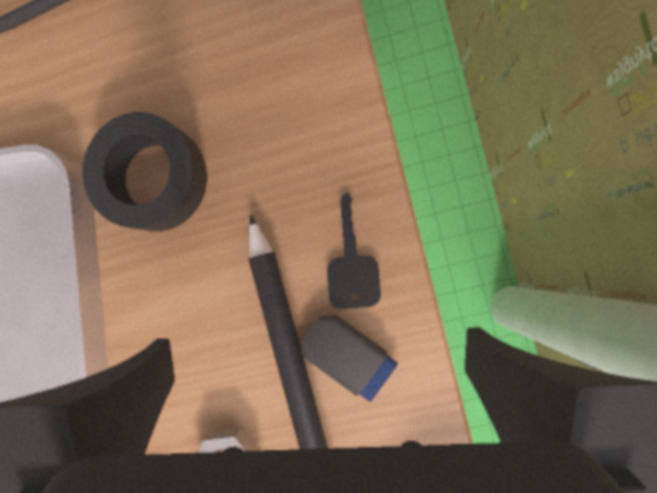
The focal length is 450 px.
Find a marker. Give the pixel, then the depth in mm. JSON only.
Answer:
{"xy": [284, 341], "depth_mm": 194}

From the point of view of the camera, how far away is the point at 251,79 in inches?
8.45

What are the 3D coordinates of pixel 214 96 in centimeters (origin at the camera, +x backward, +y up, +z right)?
(-21.6, 7.2, -5.5)

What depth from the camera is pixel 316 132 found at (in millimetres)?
210

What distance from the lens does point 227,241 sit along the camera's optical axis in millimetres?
212

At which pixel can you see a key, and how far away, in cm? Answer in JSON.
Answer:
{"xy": [352, 268], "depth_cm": 20.2}

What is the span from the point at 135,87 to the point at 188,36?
36mm

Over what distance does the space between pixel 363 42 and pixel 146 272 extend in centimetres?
14.9

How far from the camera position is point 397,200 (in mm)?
205

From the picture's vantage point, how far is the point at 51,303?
0.709 feet

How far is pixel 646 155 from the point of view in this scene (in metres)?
0.468

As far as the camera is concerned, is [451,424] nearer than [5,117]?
Yes

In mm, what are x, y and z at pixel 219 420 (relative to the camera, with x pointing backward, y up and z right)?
(-208, -84, -52)

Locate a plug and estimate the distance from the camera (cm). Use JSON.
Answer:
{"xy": [347, 355], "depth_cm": 19.3}

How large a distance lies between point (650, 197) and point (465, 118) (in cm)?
57.3

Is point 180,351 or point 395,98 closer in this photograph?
point 180,351

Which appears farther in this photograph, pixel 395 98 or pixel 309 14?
pixel 395 98

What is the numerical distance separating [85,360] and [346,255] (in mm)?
129

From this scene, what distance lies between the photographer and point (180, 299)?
8.38 inches

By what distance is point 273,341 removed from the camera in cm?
19.6
